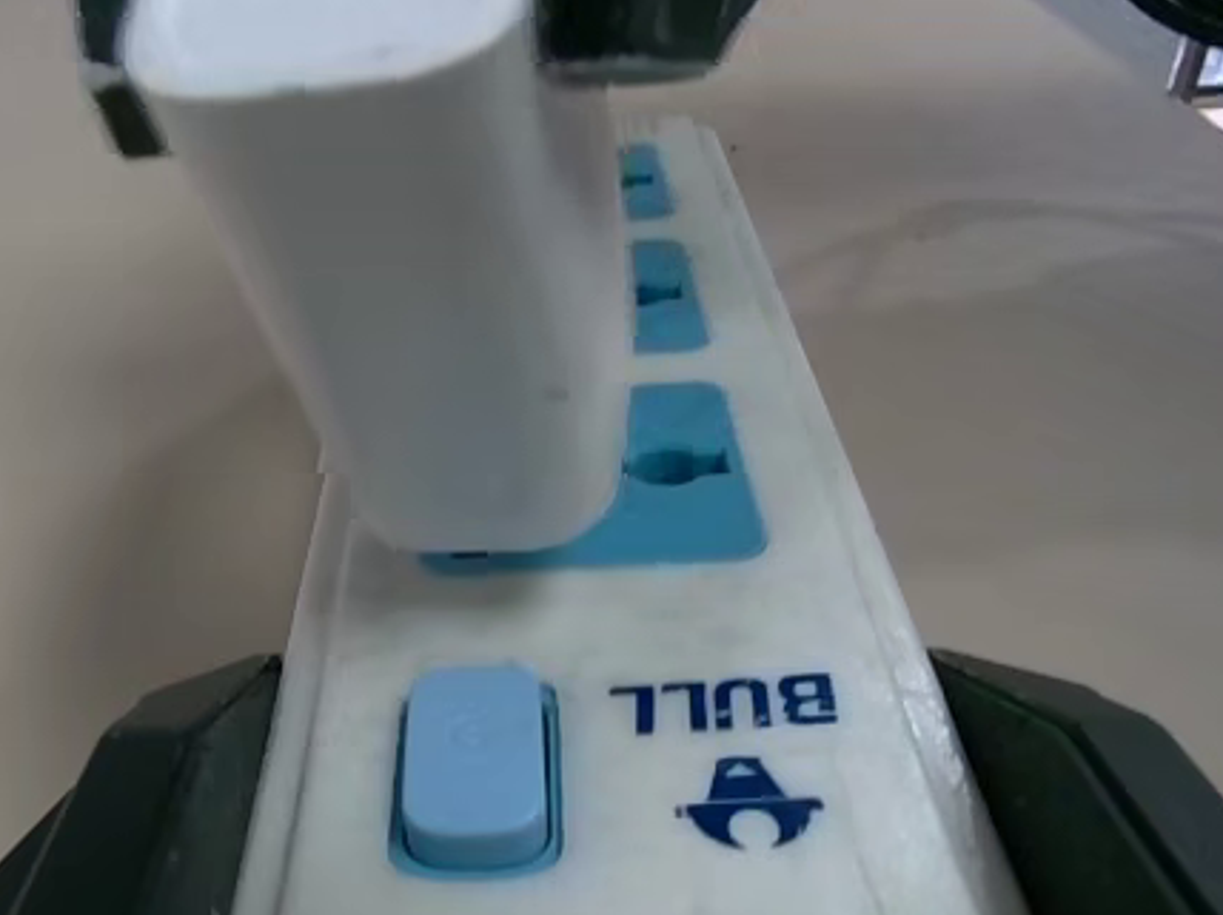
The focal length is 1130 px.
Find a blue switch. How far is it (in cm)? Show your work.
Position in the image: (477, 788)
Endpoints: (400, 771), (551, 771)
Apparent size = 551 - 400 = 151 px
Physical size ~ 1.1 cm
Distance = focal length * physical size / apparent size = 1130 * 1.1 / 151 = 8.2 cm
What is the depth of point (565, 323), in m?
0.075
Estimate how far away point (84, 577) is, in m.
0.155
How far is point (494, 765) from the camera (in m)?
0.086
